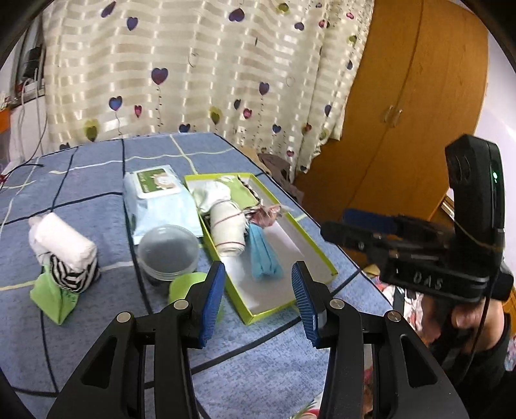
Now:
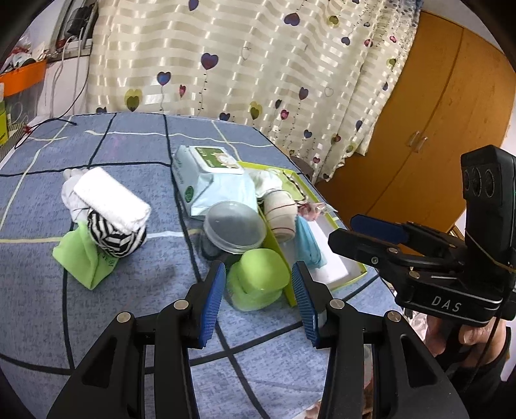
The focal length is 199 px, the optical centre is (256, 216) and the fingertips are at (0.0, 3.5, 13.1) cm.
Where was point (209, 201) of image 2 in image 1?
[147, 228]
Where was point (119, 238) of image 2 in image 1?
[75, 276]
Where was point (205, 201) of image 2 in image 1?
[143, 228]
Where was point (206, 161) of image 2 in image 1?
[143, 187]
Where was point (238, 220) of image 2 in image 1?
[169, 246]
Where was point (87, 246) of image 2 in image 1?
[52, 286]
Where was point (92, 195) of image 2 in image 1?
[48, 241]
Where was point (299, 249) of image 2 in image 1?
[250, 263]
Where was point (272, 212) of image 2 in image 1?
[216, 226]
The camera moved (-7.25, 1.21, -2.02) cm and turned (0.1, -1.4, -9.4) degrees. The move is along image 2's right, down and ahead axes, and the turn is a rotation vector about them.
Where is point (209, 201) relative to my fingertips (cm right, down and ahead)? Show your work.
Same point in image 1: (147, 228)
Lens distortion: too large to triangulate
Depth ≈ 24.8 cm
Right of the camera = (x − centre x) × depth / focal length = (209 − 256) × 24.8 / 199 = -5.9 cm
Down from the camera = (y − centre y) × depth / focal length = (201 − 216) × 24.8 / 199 = -1.9 cm
Offset = (right, down, depth) − fingertips = (-5.9, -1.9, 24.8) − (0.0, 3.5, 13.1) = (-5.9, -5.4, 11.7) cm
Between the fingers? no
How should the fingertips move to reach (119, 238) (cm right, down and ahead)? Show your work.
Same point in image 1: (75, 276)
Lens distortion: too large to triangulate
Depth ≈ 17.6 cm
Right of the camera ≈ -14.8 cm
Down from the camera ≈ 2.4 cm
Offset = (right, down, depth) − fingertips = (-14.8, 2.4, 17.6) − (0.0, 3.5, 13.1) = (-14.8, -1.1, 4.5) cm
Between the fingers? no
